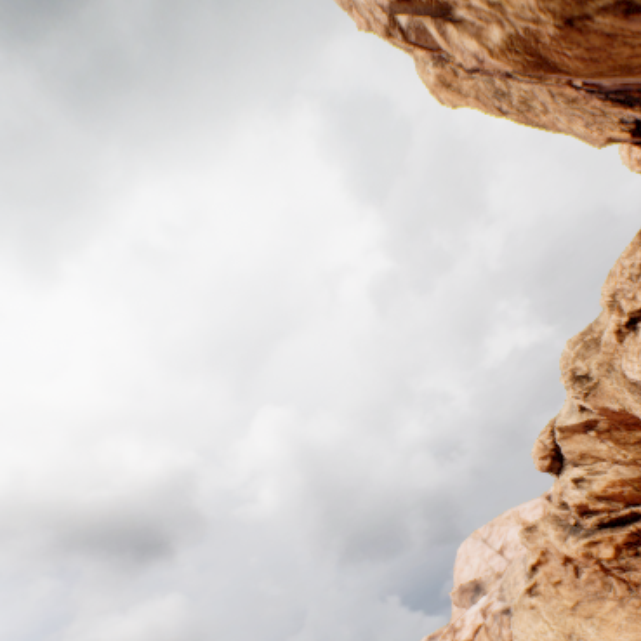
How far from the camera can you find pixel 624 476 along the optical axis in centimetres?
3415

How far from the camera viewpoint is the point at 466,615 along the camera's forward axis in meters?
66.8

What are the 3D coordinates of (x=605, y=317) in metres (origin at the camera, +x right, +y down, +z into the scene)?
(16.84, 0.06, 32.53)

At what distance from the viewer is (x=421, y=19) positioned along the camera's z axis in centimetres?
785

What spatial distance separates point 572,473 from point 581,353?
11.1 meters

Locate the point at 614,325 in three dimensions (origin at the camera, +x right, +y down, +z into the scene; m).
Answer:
(12.87, 0.42, 24.09)

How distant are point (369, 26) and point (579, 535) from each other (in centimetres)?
4127

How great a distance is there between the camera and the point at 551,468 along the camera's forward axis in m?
41.0

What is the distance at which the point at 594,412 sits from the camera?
103 ft

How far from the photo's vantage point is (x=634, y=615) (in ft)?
125

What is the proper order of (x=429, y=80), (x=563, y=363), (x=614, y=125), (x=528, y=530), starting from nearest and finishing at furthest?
(x=614, y=125) < (x=429, y=80) < (x=563, y=363) < (x=528, y=530)

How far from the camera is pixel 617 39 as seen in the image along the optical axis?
546 centimetres

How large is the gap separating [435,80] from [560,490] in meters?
32.4

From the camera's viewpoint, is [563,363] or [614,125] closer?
[614,125]

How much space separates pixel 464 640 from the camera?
64.8 metres

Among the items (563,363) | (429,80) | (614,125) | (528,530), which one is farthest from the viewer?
(528,530)

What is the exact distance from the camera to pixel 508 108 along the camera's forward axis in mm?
21017

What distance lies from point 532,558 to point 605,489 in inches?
598

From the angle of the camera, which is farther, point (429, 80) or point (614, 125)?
point (429, 80)

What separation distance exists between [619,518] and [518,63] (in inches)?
1502

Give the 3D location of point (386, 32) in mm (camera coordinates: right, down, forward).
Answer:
(1008, -4157, 8803)

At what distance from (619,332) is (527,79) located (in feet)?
57.6
